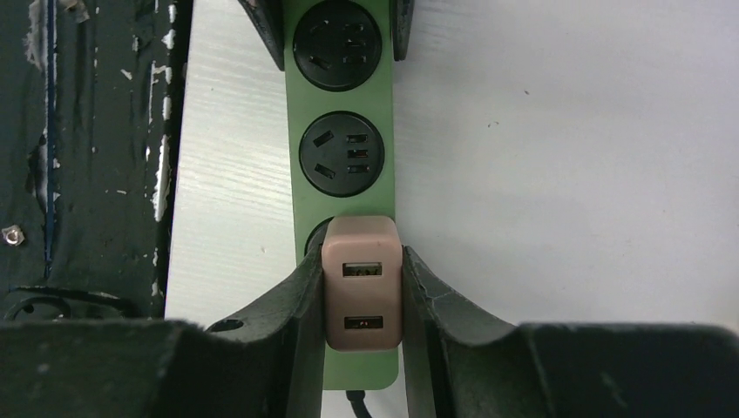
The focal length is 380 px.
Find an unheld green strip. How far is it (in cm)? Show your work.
Pixel: (357, 370)
Endpoints: (288, 130), (392, 127)
Span in pixels = sqrt((392 - 288)^2 + (130 - 127)^2) = 104 px
Actual span: about 4.4 cm
Distance = focal length * actual span / span in pixels = 380 * 4.4 / 104 = 16.1 cm
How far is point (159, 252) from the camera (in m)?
0.213
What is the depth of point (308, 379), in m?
0.084
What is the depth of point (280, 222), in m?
0.208
